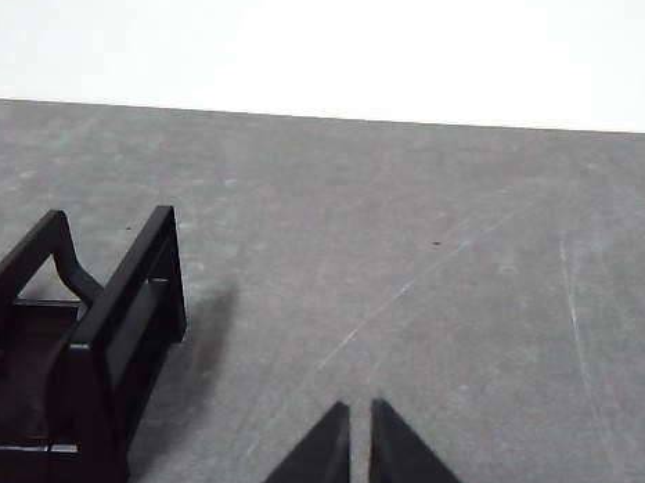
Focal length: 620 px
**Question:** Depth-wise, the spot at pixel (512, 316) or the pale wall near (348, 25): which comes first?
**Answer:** the spot at pixel (512, 316)

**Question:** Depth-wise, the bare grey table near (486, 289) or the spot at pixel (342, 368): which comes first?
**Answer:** the spot at pixel (342, 368)

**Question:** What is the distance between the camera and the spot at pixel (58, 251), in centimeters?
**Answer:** 31.5 cm

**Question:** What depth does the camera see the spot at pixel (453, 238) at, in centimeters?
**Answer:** 46.8 cm

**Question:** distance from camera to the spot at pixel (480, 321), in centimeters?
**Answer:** 37.4 cm

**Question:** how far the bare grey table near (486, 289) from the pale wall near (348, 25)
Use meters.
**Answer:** 0.384 m

